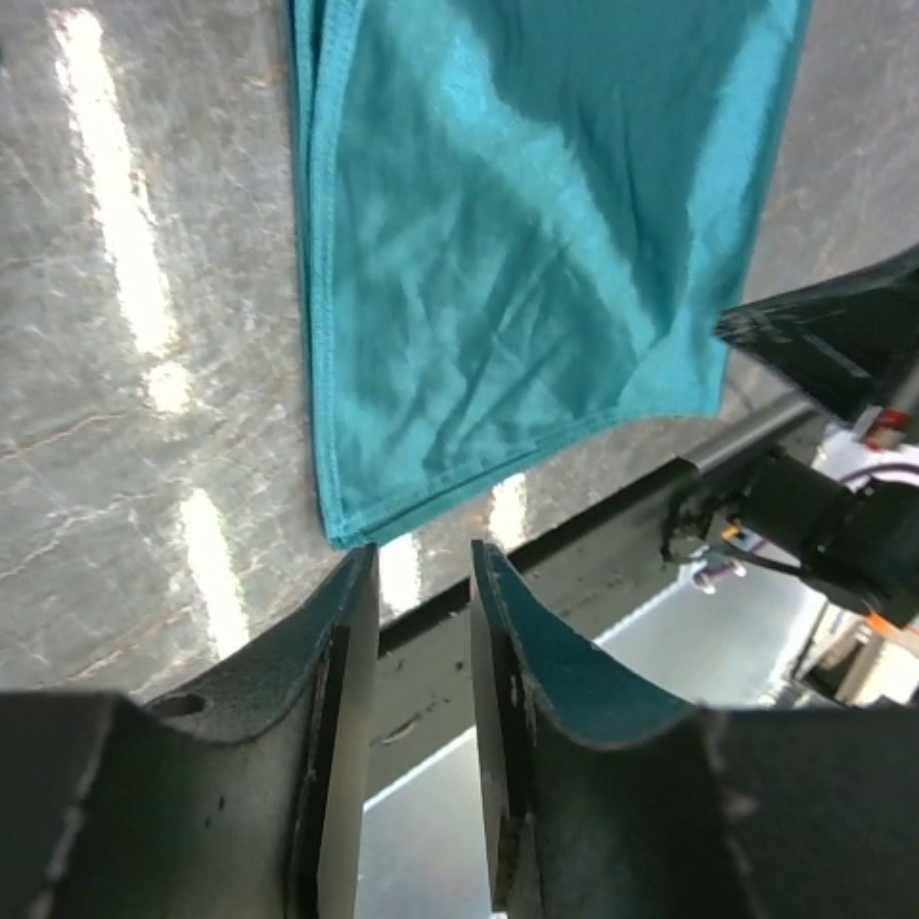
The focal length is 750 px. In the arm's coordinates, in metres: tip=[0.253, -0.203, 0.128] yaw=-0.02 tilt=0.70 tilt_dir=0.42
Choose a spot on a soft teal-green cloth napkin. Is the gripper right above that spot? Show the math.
Soft teal-green cloth napkin: pixel (531, 177)
Where the gripper would land: (183, 347)
Error right in the image: about 0.141 m
Error up in the image: about 0.030 m
Image right, in the arm's axes = (cos(yaw), sin(yaw)) = (cos(-0.02), sin(-0.02)) = (1.000, -0.020)
Image up, in the arm's axes = (-sin(yaw), cos(yaw)) = (0.020, 1.000)
Move = error right * image right + error up * image up = 0.141 * (1.000, -0.020) + 0.030 * (0.020, 1.000) = (0.142, 0.027) m
Target = tip + move = (0.253, -0.203) + (0.142, 0.027) = (0.395, -0.176) m
Distance to move = sqrt(0.142^2 + 0.027^2) = 0.145 m
Lined up (within 0.02 m)? 0.145 >= 0.02, so no
